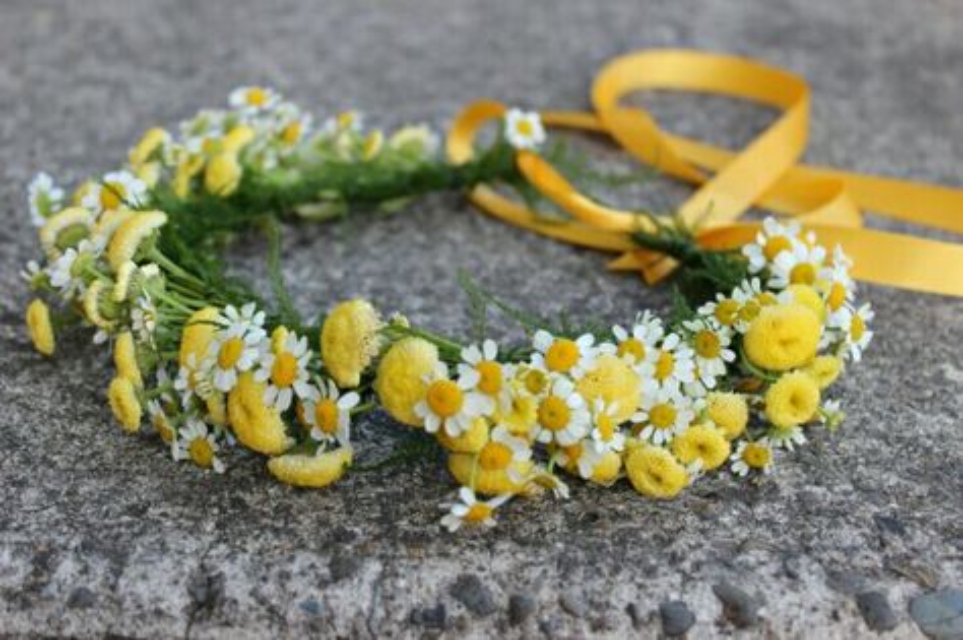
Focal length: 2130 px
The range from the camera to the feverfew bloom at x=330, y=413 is 48.6 centimeters.
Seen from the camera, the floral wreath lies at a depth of 47.8 centimeters.
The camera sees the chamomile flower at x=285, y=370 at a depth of 48.8 centimeters.
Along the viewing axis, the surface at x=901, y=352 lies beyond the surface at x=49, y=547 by 8.3 centimeters.
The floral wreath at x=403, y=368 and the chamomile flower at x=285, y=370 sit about 2.9 centimeters from each other.
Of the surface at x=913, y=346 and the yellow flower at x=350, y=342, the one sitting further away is the surface at x=913, y=346.
